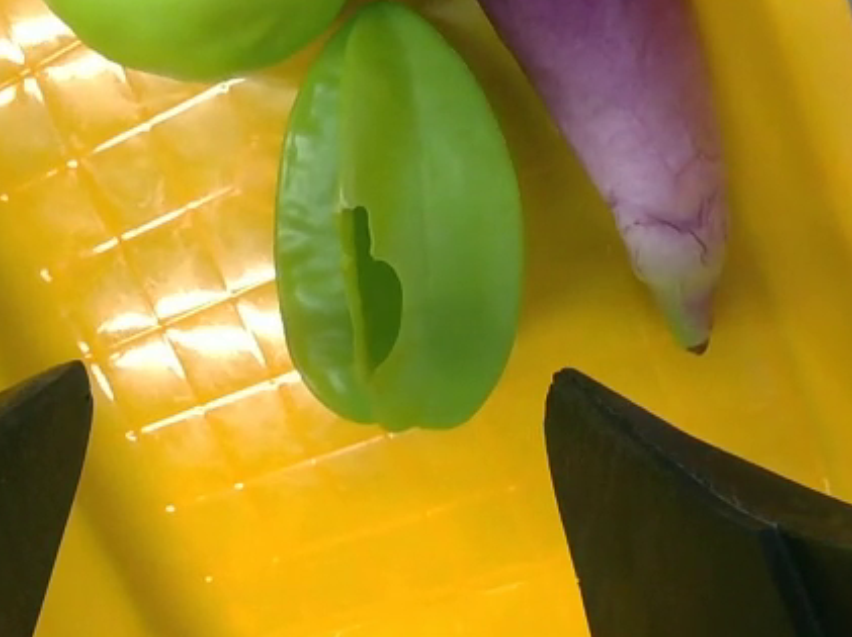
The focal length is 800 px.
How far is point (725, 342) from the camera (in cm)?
20.8
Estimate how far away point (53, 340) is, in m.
0.247
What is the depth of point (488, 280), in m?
0.168
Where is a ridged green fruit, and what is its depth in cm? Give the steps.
Pixel: (399, 223)
Opposite edges: (398, 5), (398, 431)
Size in pixels = 431 - 5 = 426 px
Actual size ~ 9.6 cm
Distance from the camera = focal length * actual size / size in pixels = 800 * 9.6 / 426 = 18.0 cm
